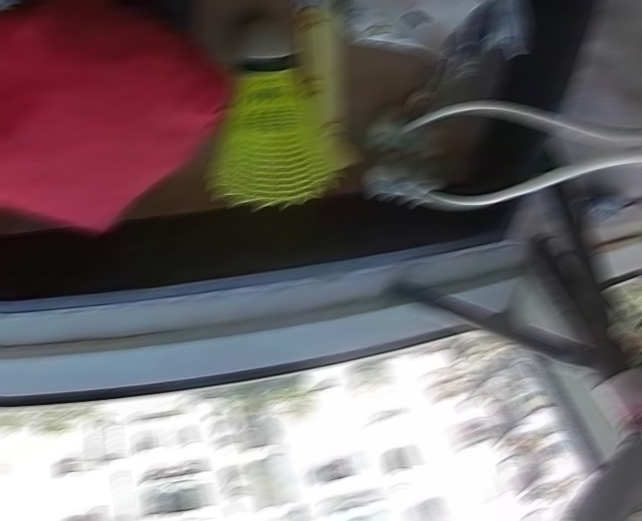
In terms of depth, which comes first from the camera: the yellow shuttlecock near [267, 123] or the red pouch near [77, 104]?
red pouch
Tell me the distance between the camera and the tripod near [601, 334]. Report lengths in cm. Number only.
34.3
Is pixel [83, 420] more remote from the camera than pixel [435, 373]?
no
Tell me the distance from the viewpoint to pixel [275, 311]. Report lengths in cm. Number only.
43.0
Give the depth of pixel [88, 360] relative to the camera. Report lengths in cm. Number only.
38.2
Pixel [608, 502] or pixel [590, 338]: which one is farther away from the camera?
pixel [590, 338]
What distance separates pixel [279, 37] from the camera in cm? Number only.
25.1
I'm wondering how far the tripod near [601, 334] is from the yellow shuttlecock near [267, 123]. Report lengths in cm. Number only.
24.2
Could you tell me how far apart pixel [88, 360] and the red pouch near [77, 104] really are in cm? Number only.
23.0
